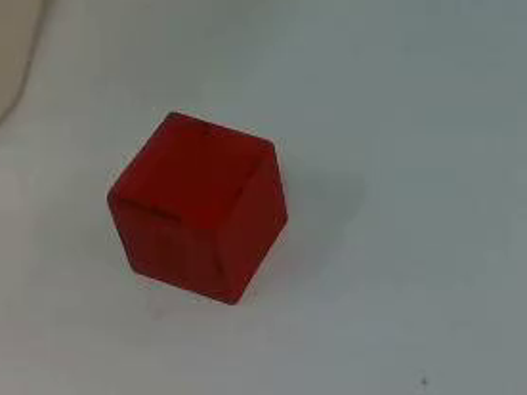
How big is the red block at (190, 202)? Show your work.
True size ≈ 6.5 cm
Opposite edges: (119, 179), (279, 232)
Apparent size = √((279 - 119)² + (232 - 179)²) = 169 px
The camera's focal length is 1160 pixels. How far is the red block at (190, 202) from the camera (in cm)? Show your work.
Distance from the camera = focal length · true size / apparent size = 1160 · 6.5 / 169 = 44.6 cm
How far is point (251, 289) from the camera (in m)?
0.453
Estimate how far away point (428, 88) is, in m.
0.523
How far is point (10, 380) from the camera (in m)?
0.432
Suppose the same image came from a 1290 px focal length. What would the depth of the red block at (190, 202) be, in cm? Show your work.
Distance from the camera = focal length · true size / apparent size = 1290 · 6.5 / 169 = 49.6 cm
